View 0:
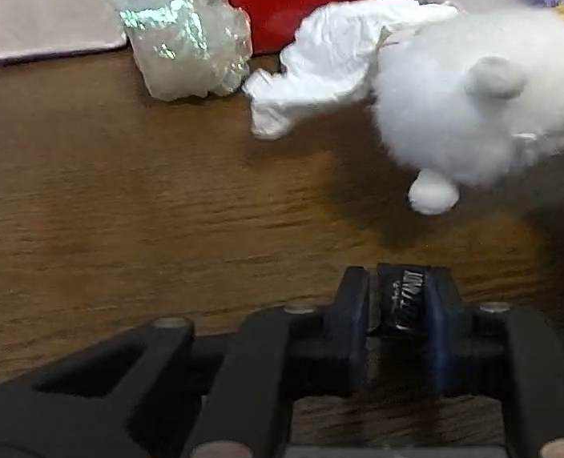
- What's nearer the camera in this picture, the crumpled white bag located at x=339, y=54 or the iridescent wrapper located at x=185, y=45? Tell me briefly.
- The crumpled white bag, by the look of it.
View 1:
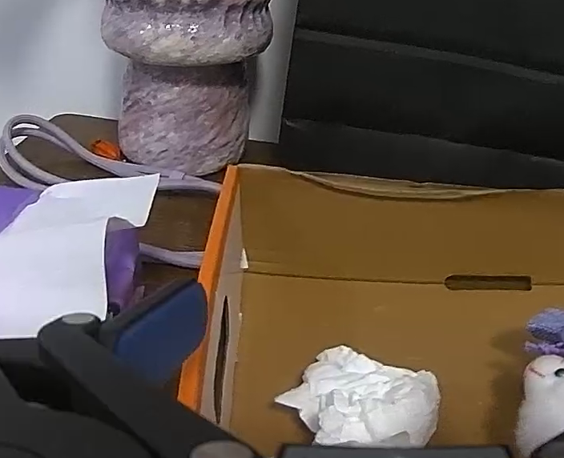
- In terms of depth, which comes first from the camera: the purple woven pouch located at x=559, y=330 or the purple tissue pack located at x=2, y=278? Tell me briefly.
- The purple tissue pack.
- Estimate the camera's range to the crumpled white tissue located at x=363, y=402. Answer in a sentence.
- It's about 9.0 inches away.
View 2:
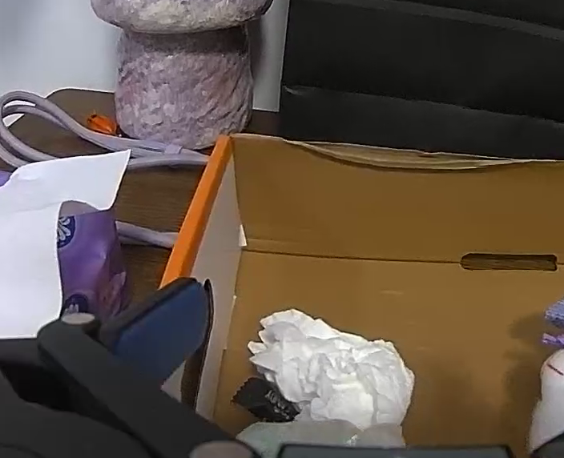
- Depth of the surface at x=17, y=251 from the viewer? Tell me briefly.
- Around 7.7 inches.
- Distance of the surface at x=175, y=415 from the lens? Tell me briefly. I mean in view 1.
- Around 3.0 inches.
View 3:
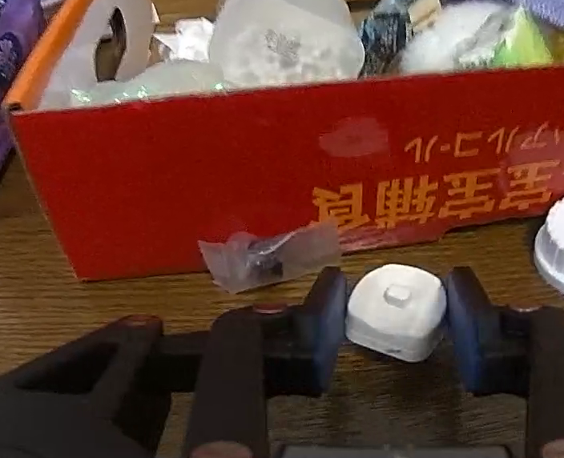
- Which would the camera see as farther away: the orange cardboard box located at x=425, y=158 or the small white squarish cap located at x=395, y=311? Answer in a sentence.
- That would be the orange cardboard box.
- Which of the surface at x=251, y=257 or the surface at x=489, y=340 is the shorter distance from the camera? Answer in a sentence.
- It's the surface at x=489, y=340.
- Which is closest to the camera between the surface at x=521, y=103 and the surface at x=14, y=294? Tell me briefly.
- Going with the surface at x=521, y=103.
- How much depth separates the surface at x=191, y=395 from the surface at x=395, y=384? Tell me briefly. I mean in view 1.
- 1.9 inches, approximately.
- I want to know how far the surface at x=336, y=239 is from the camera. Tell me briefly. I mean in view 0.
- Maybe 8.4 inches.
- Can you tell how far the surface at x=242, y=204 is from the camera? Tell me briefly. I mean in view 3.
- Depth: 7.3 inches.
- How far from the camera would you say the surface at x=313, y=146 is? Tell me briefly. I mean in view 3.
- Close to 6.8 inches.
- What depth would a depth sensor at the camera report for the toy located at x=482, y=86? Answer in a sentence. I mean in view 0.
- It's roughly 5.9 inches from the lens.
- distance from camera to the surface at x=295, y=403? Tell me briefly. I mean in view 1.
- Around 10.0 inches.
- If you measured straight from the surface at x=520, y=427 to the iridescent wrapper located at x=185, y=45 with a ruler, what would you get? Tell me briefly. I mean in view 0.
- Somewhere around 9.1 inches.
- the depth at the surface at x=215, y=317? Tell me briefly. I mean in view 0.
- 7.5 inches.
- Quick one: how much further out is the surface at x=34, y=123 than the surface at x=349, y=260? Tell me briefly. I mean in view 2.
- Roughly 4.9 inches farther from the camera.
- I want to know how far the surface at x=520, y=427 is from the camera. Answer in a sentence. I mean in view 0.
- It's 2.7 inches away.
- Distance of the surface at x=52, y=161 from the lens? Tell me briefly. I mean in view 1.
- 18.3 inches from the camera.
